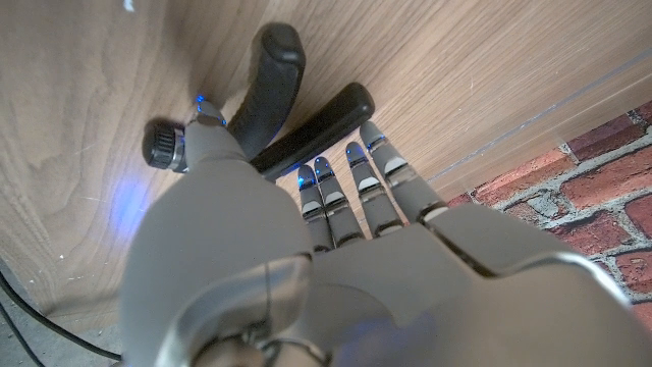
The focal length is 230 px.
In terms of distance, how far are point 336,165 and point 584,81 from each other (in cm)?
28.5

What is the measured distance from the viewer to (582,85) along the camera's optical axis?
10.06 inches

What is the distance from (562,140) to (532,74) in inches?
13.87

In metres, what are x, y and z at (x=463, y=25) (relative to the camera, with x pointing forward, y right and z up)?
(0.138, 0.087, 0.092)

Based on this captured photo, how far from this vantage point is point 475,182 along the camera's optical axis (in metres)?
0.510

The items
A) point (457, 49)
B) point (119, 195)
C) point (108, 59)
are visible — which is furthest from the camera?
point (119, 195)

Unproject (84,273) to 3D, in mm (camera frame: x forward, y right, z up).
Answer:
(283, -296, -97)

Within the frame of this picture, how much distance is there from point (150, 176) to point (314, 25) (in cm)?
15.0

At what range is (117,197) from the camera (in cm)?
17.7

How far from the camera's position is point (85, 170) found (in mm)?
145

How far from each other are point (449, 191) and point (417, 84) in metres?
0.406

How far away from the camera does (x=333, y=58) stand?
0.427 ft

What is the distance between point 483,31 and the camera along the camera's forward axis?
0.147 m

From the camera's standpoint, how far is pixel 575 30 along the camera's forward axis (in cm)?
17.3

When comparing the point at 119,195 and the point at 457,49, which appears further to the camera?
the point at 119,195

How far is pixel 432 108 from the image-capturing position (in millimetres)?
205

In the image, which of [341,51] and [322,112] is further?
[322,112]
